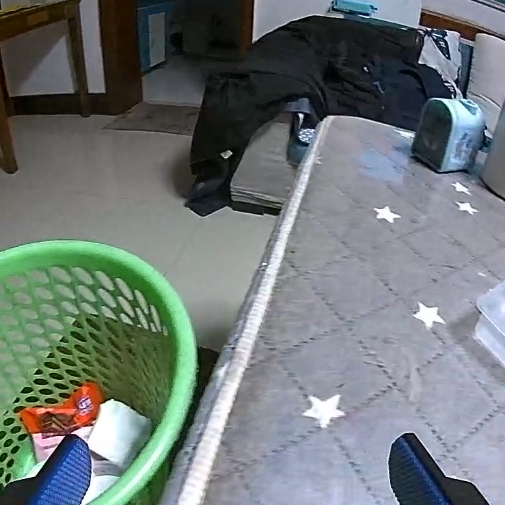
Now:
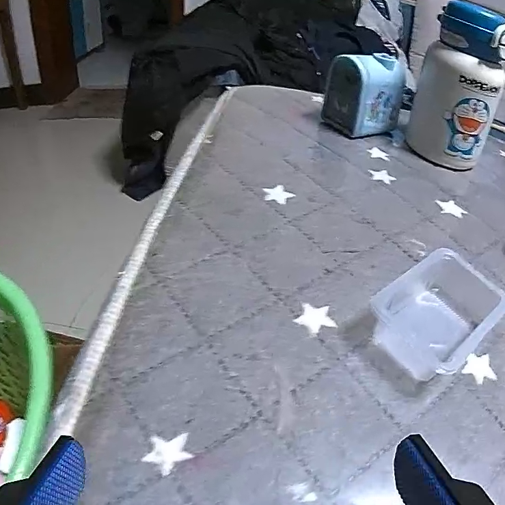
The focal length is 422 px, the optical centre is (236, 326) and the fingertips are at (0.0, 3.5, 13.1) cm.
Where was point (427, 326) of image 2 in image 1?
out of view
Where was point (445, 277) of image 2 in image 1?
out of view
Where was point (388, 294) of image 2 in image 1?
[485, 301]
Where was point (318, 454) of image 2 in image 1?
[440, 418]
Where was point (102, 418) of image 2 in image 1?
[264, 379]
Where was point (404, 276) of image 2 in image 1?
[495, 289]
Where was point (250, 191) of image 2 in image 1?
[363, 209]
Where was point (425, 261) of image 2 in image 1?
out of view
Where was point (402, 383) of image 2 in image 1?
[496, 371]
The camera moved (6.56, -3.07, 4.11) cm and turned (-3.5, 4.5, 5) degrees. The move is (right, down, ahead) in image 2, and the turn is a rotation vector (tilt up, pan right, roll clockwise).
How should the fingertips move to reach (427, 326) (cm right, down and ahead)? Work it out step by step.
In image 1: out of view, so can't triangulate
Estimated depth ≈ 24.2 cm
Right of the camera ≈ 11.8 cm
Down from the camera ≈ 0.0 cm
From the fingertips = (right, down, depth) - fingertips = (11.8, 0.0, 24.2) - (0.0, 3.5, 13.1) = (11.8, -3.5, 11.1) cm
Between the fingers? no
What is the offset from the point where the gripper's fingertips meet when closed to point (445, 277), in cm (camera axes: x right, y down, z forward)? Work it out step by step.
In image 1: out of view, so can't triangulate
Estimated depth ≈ 25.4 cm
Right of the camera ≈ 13.9 cm
Down from the camera ≈ -3.2 cm
From the fingertips = (right, down, depth) - fingertips = (13.9, -3.2, 25.4) - (0.0, 3.5, 13.1) = (13.9, -6.7, 12.3) cm
Between the fingers? no
